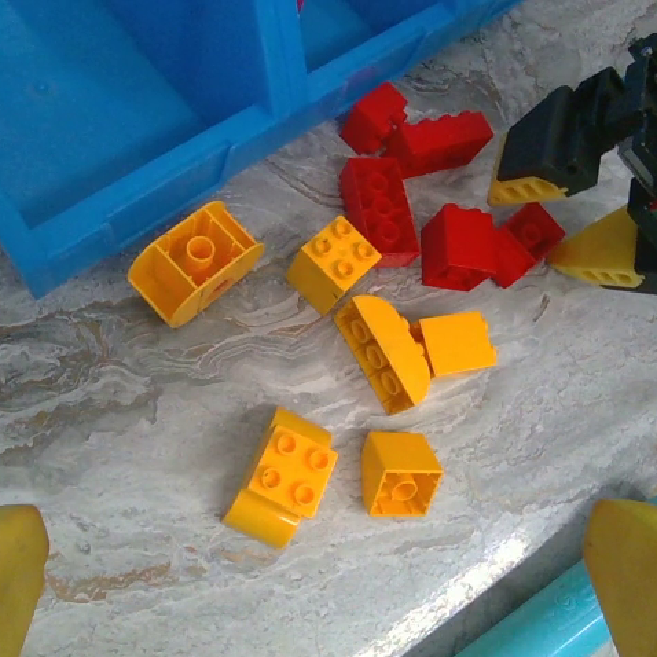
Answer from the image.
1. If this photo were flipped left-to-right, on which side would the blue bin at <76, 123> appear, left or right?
right
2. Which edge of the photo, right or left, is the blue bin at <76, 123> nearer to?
left
